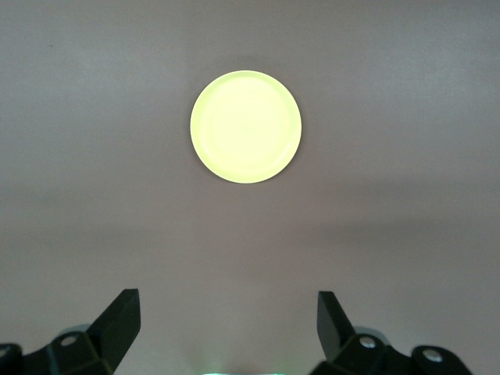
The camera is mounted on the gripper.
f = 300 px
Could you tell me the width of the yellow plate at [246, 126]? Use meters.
0.187 meters
